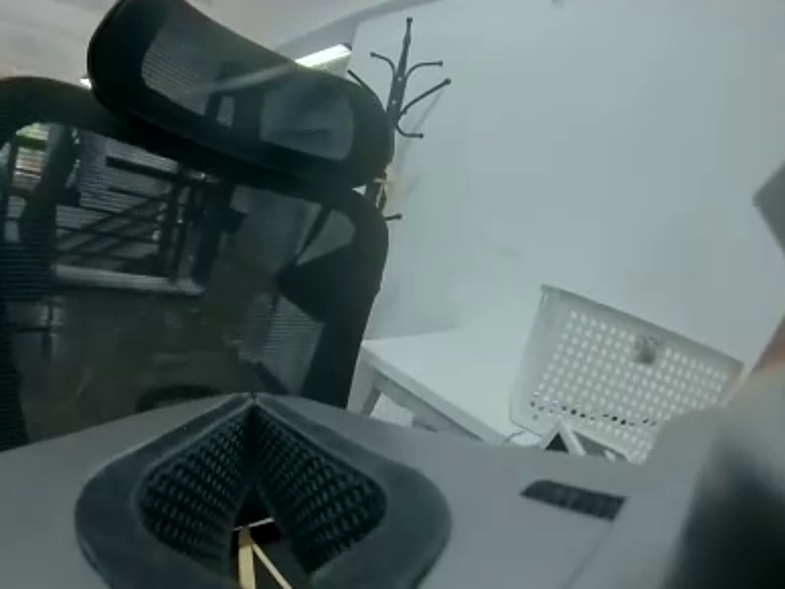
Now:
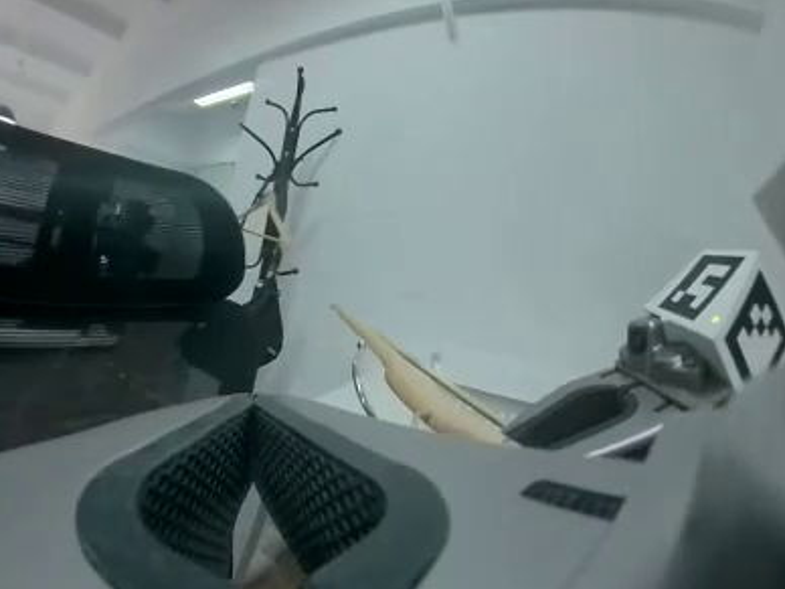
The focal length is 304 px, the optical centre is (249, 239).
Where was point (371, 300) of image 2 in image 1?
[466, 257]
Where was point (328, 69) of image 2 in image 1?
[429, 29]
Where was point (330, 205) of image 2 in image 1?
[430, 162]
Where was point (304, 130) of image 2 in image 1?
[410, 82]
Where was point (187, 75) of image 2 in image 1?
[281, 36]
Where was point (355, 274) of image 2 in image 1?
[451, 230]
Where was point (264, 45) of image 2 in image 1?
[362, 4]
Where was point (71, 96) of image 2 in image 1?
hidden
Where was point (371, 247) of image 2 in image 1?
[470, 204]
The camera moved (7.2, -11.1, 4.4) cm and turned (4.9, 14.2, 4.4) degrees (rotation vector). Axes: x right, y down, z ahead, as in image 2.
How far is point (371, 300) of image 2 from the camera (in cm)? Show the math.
In image 1: (466, 257)
Lens distortion: too large to triangulate
Estimated depth: about 98.8 cm
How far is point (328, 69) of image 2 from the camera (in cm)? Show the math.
In image 1: (429, 29)
Lens distortion: too large to triangulate
Estimated depth: about 125.3 cm
